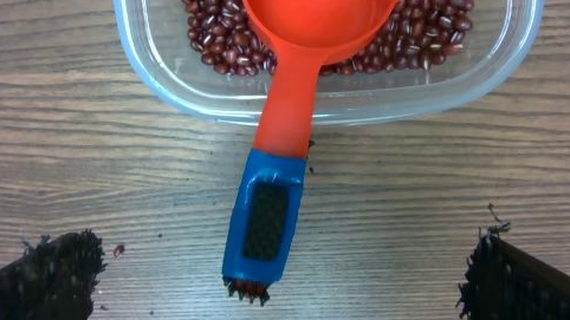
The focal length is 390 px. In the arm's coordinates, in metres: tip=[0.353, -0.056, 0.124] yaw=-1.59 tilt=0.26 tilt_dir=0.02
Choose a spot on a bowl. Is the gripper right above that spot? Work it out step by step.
Bowl: pixel (360, 98)
Spot straight below the gripper: (289, 191)
Gap right in the picture ≈ 0.027 m
Gap up in the picture ≈ 0.032 m
Picture right, in the arm's axes = (cos(yaw), sin(yaw)) = (cos(-1.59), sin(-1.59)) = (-0.019, -1.000)
Picture up, in the arm's axes = (-sin(yaw), cos(yaw)) = (1.000, -0.019)
Move = gap right × picture right + gap up × picture up = 0.027 × (-0.019, -1.000) + 0.032 × (1.000, -0.019) = (0.031, -0.028) m
New position = tip + move = (0.353, -0.056) + (0.031, -0.028) = (0.384, -0.084) m
Distance to move = √(0.031² + (-0.028)²) = 0.042 m
Lined up (within 0.02 m)? 0.042 ≥ 0.02, so no
